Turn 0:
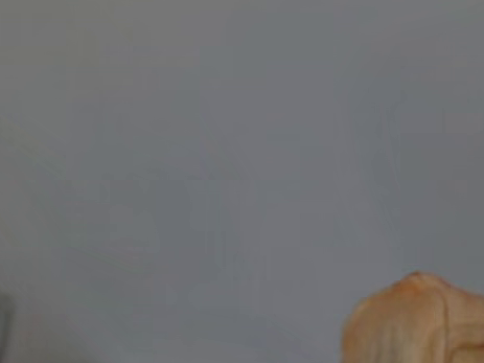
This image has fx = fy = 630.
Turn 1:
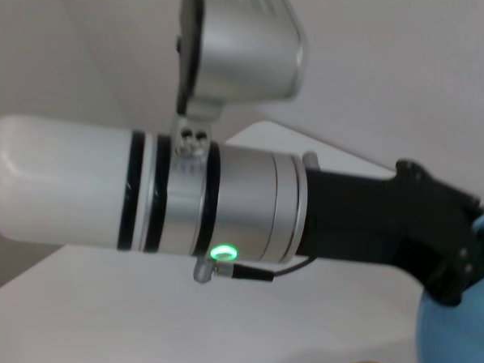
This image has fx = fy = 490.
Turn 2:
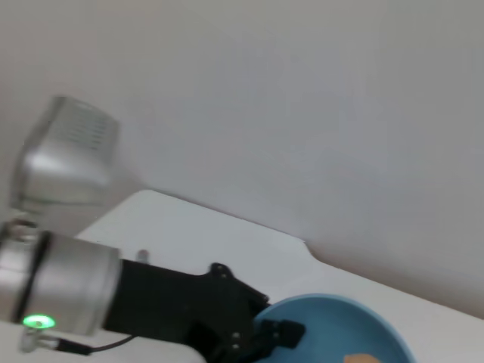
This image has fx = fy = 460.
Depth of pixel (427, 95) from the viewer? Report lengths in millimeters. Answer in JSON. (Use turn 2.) {"result_mm": 387}
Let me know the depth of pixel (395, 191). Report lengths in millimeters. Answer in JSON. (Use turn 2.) {"result_mm": 468}
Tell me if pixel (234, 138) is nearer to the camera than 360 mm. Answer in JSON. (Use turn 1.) {"result": false}
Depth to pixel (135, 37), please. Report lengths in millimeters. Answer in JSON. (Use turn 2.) {"result_mm": 558}
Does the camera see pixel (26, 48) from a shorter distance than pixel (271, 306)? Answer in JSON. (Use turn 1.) {"result": false}
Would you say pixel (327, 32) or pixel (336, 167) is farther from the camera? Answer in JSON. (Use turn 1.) {"result": "pixel (336, 167)"}
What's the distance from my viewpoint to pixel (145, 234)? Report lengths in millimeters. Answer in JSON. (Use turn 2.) {"result_mm": 708}
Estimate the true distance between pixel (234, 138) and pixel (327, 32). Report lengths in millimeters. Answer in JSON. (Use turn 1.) {"result_mm": 270}
